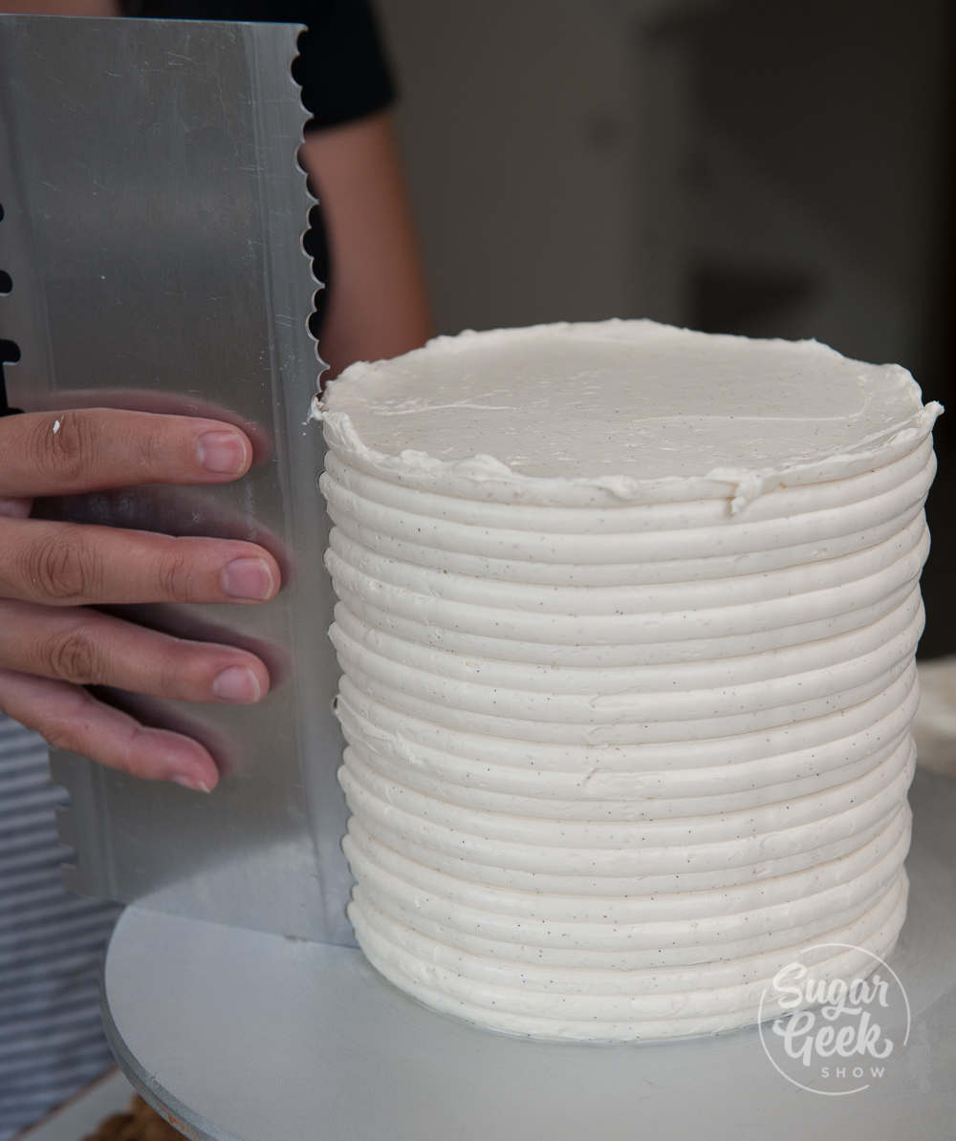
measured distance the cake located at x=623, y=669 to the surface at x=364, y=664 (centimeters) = 7.6
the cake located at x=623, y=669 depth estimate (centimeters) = 51.5
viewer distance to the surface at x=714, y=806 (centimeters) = 52.8
